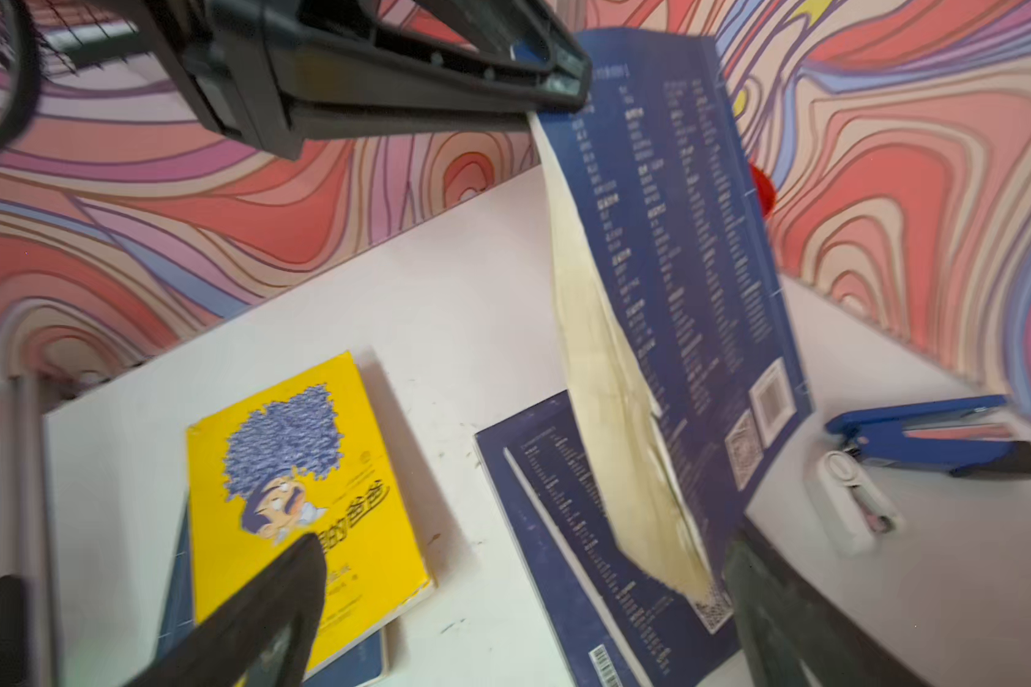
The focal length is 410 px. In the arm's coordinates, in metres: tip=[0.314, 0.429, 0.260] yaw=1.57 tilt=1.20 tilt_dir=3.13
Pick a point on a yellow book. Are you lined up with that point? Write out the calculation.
Yellow book: at (289, 461)
Going straight down, the gripper lands at: (522, 663)
Error right in the image: about -0.187 m
Error up in the image: about 0.115 m
Image right, in the arm's axes = (cos(yaw), sin(yaw)) = (cos(1.57), sin(1.57)) = (0.001, 1.000)
Image up, in the arm's axes = (-sin(yaw), cos(yaw)) = (-1.000, 0.001)
Move = error right * image right + error up * image up = -0.187 * (0.001, 1.000) + 0.115 * (-1.000, 0.001) = (-0.115, -0.187) m
Target = tip + move = (0.314, 0.429) + (-0.115, -0.187) = (0.199, 0.242) m
Length of the move = sqrt((-0.115)^2 + (-0.187)^2) = 0.220 m
Lined up (within 0.02 m)? 0.220 >= 0.02, so no
